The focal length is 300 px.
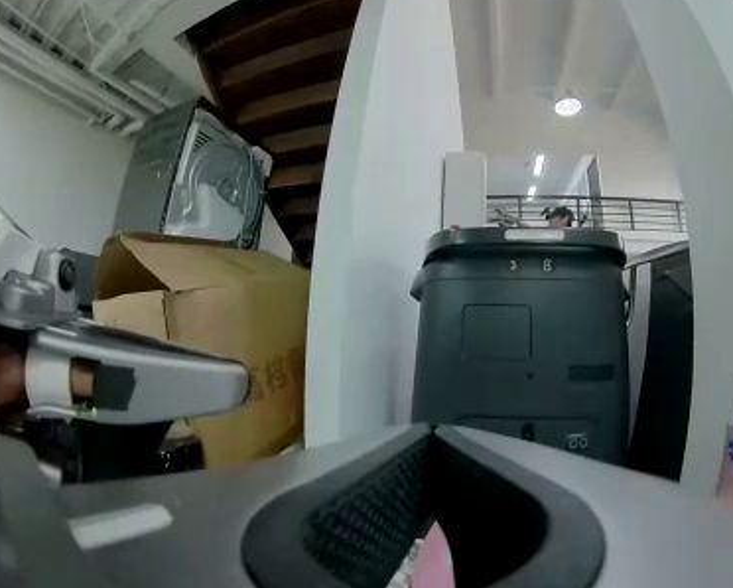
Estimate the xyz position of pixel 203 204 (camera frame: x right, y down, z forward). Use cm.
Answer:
(-72.1, -37.9, 124.6)

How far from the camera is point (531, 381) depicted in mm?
569

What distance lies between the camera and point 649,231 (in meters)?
3.76

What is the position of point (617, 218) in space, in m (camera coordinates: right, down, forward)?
(4.467, -1.383, 4.065)

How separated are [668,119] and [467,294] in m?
0.65

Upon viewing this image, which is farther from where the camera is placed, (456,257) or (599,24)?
(599,24)

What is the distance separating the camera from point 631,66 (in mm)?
2975

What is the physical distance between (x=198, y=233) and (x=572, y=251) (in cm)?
136.6

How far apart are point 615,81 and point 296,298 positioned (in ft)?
21.35

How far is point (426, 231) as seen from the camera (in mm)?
1411

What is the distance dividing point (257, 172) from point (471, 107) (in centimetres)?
544.1

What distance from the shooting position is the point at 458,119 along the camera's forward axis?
8.148 feet

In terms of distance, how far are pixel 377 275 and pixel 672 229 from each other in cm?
619.3

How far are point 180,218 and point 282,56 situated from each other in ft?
3.90

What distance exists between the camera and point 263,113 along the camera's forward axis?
183.4 cm

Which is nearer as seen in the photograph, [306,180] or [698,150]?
[698,150]

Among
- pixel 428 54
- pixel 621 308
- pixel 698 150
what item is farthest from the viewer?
pixel 428 54

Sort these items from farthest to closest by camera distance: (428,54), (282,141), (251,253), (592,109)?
(592,109)
(282,141)
(428,54)
(251,253)

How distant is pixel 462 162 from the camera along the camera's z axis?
169.2 cm

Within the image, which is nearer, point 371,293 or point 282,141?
point 371,293

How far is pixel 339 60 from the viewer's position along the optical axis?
1.46 meters

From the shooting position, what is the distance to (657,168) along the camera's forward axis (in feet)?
12.44

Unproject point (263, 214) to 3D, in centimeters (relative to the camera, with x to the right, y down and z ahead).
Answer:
(-57.0, -42.6, 160.3)
